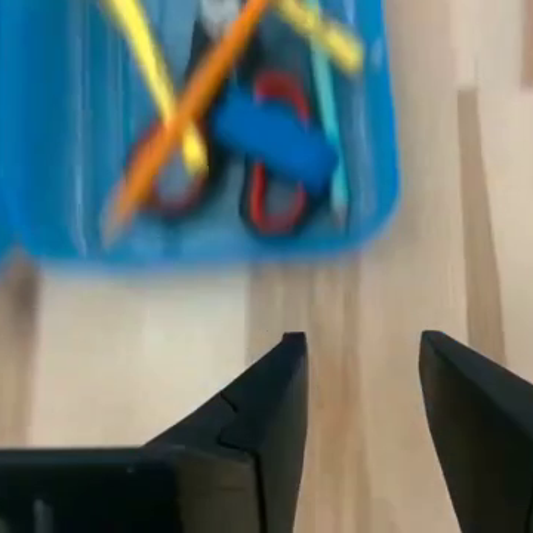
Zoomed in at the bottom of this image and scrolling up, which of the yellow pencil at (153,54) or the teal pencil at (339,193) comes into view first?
The teal pencil.
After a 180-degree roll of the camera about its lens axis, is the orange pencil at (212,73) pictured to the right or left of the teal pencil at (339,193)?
Right.
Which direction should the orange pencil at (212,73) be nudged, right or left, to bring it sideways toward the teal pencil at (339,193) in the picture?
Right.
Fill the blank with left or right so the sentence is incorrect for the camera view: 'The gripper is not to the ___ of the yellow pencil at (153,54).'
Right.
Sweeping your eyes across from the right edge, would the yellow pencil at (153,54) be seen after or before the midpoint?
After.
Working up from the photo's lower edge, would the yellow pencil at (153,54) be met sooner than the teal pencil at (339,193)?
No.
